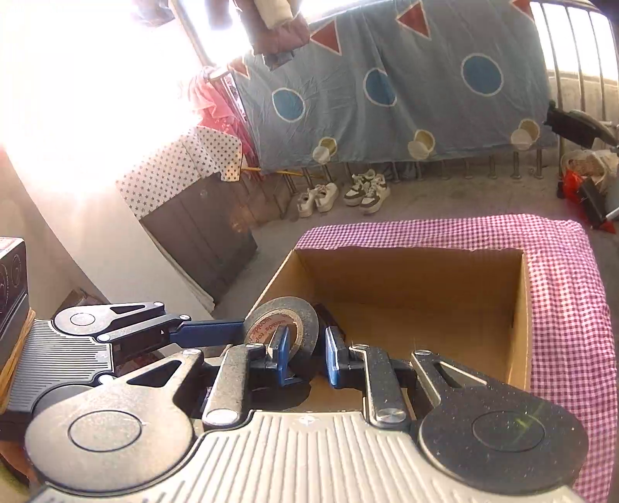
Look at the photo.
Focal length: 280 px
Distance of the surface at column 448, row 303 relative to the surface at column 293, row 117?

about 1462 millimeters

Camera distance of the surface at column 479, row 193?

about 1207 millimeters

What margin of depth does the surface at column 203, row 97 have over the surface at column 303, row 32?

about 567 millimeters

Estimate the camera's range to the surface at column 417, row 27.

about 874 millimeters

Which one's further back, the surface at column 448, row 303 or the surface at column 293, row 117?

the surface at column 293, row 117

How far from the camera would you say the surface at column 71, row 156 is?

about 651 millimeters

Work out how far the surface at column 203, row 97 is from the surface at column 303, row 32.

about 850 millimeters

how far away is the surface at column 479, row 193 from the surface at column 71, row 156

about 1699 millimeters

